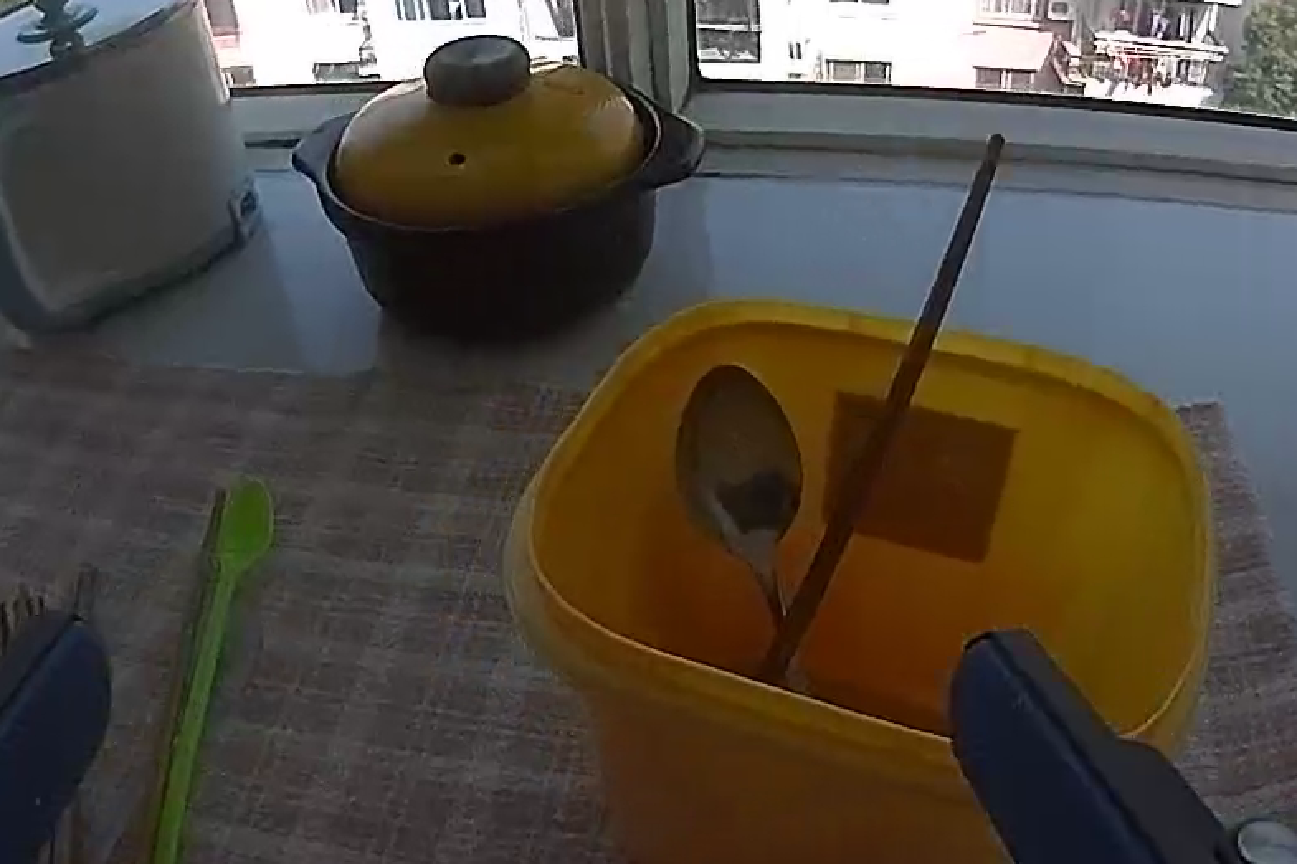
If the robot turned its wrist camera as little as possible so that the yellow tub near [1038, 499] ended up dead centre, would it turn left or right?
right

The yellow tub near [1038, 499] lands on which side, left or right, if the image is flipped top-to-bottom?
right

